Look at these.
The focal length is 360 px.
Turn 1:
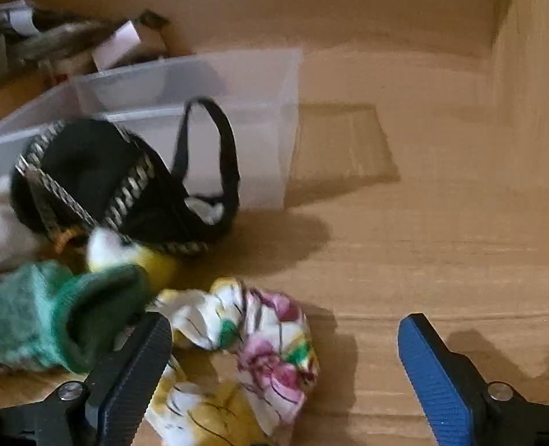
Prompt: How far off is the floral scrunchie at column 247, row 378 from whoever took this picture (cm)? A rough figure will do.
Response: 12 cm

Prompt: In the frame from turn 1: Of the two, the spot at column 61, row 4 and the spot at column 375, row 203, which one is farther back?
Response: the spot at column 61, row 4

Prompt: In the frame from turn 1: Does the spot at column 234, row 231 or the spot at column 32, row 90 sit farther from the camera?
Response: the spot at column 32, row 90

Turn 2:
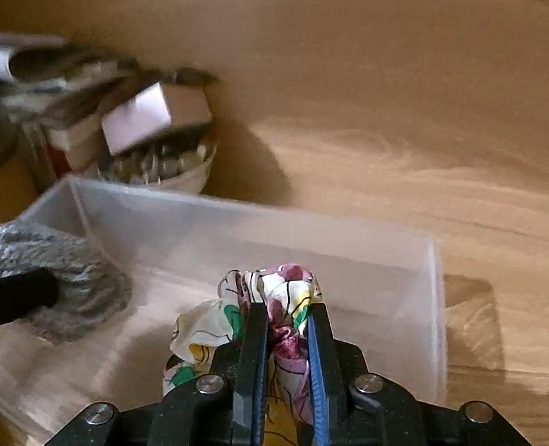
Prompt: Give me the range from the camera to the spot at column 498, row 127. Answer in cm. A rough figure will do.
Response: 24 cm

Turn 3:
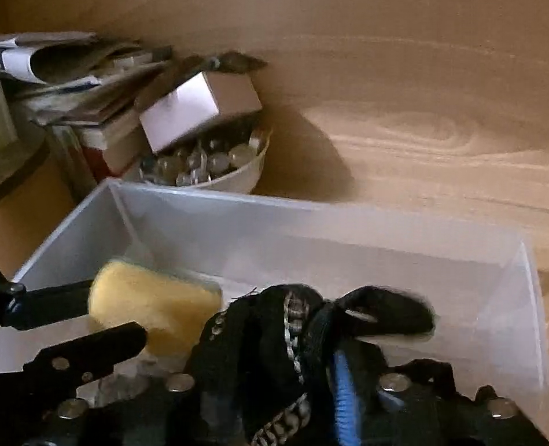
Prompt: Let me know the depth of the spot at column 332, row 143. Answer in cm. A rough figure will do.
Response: 30 cm

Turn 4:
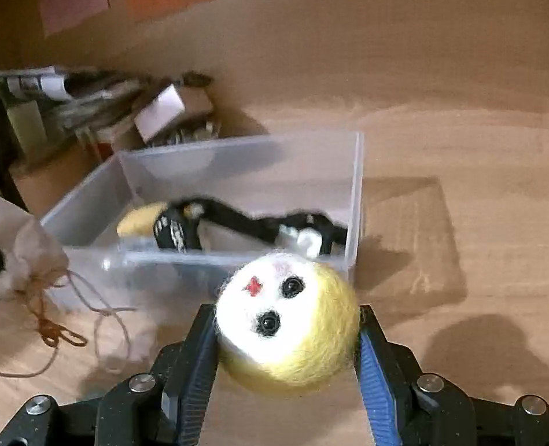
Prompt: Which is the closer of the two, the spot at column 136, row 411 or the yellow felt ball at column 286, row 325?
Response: the spot at column 136, row 411

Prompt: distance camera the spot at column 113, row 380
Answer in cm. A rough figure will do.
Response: 21 cm

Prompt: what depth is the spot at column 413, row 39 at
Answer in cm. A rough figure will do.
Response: 33 cm

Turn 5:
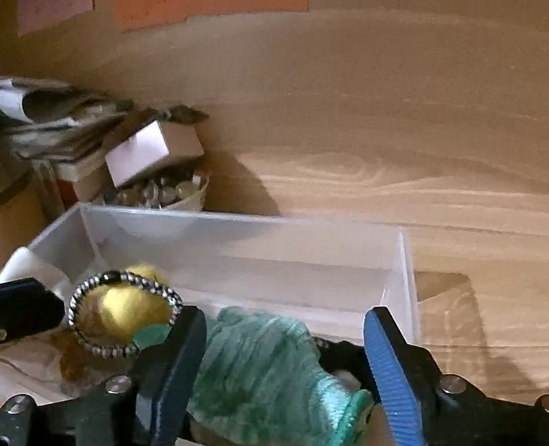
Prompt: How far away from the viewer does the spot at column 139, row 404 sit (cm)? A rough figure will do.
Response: 7 cm

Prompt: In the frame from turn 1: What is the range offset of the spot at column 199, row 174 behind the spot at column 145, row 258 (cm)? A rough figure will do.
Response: 6 cm

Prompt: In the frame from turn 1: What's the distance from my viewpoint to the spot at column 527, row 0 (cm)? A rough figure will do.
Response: 24 cm

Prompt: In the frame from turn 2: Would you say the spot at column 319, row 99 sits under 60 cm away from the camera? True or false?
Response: true

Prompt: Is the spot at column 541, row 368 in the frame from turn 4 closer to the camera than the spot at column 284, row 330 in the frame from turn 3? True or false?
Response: false

